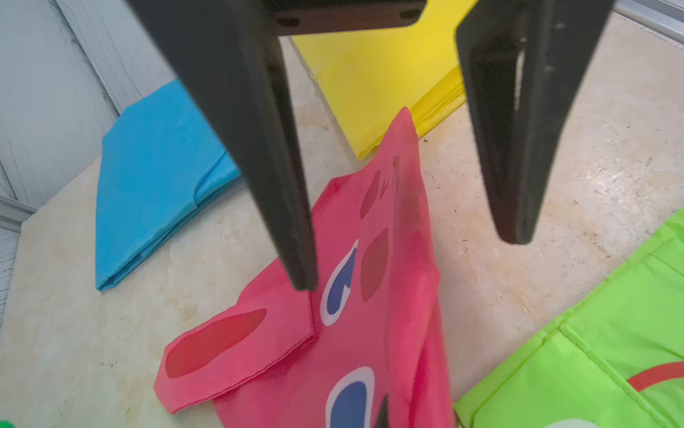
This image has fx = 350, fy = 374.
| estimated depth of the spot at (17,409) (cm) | 40.7 |
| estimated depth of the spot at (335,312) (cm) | 21.5 |
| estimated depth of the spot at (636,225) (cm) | 17.1 |
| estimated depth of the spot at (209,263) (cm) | 34.5 |
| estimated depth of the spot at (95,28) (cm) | 52.2 |
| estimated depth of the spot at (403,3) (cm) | 9.9 |
